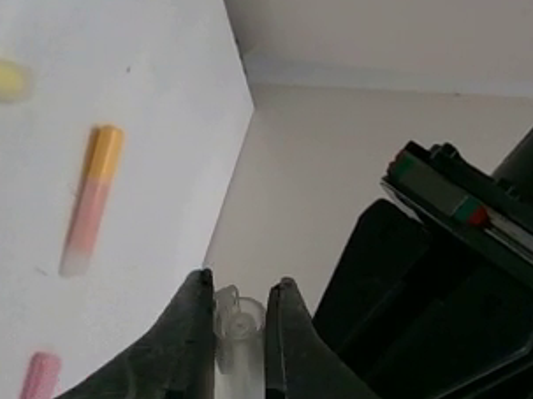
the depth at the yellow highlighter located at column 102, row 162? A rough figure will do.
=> 0.53 meters
